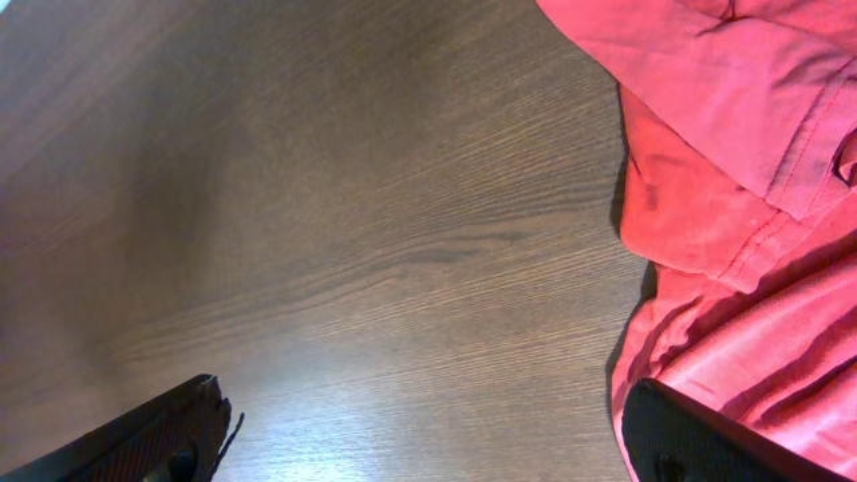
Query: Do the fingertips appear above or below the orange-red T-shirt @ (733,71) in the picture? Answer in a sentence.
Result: The fingertips appear below the orange-red T-shirt @ (733,71) in the picture.
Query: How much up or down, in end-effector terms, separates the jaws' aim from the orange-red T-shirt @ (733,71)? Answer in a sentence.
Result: That's 2.3 inches up, gripper frame.
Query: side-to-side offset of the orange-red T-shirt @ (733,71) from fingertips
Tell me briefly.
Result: 6.4 inches right to line up with the orange-red T-shirt @ (733,71).
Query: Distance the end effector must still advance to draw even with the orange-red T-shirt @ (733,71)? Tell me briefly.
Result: About 6.8 inches along the axis.
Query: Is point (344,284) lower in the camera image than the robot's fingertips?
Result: No.
